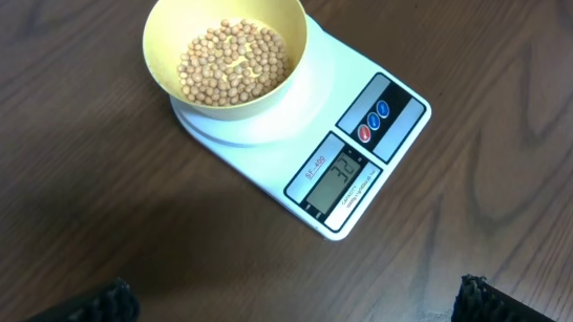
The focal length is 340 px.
### how should the end effector move to reach the pale-yellow bowl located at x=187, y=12, relative to itself
Answer in a sentence.
The pale-yellow bowl is 8.8 cm to the left, 7.4 cm up and 23.0 cm forward.

### Depth reading at the display? Answer in a sentence.
It's 28.1 cm away.

### Tell me whether the jaws would still fall short of the white scale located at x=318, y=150 once pushed 30 cm along their axis.
No

### Is the robot's tool lined up with the display, allowing 4 cm of error?
No

